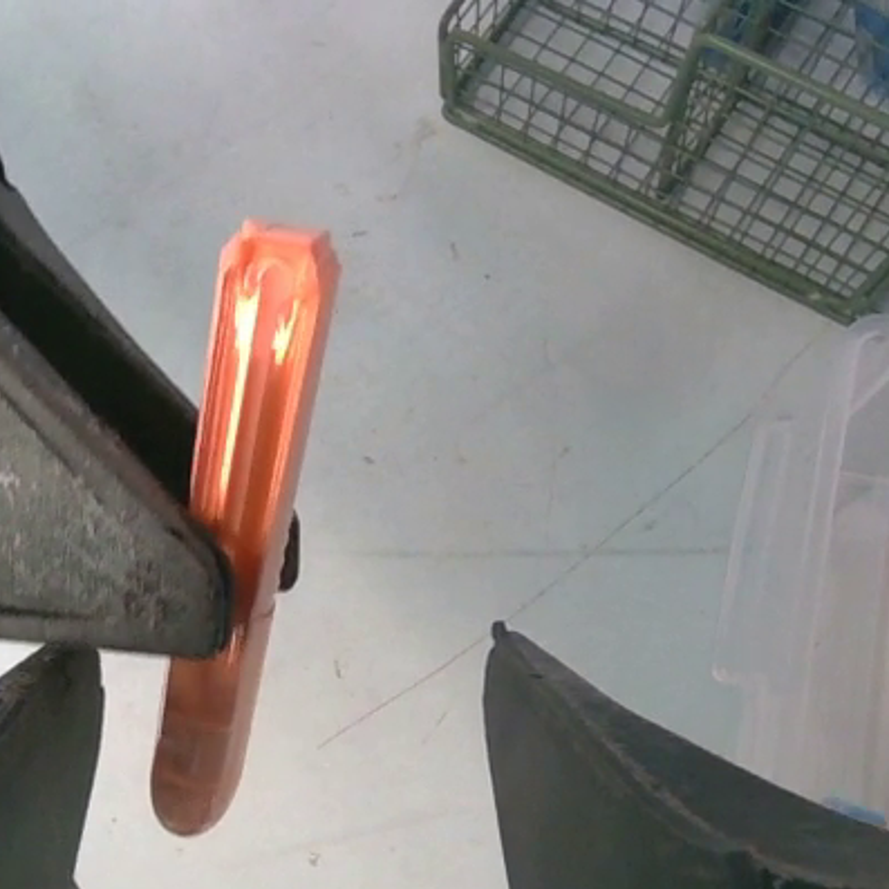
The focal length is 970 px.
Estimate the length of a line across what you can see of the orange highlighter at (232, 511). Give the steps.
True span: about 8.0 cm
Opposite edges: (170, 830), (287, 230)
Span in pixels = sqrt((287 - 170)^2 + (830 - 230)^2) = 611 px
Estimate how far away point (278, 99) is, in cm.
39.6
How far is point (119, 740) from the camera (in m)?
0.336
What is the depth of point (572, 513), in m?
0.336
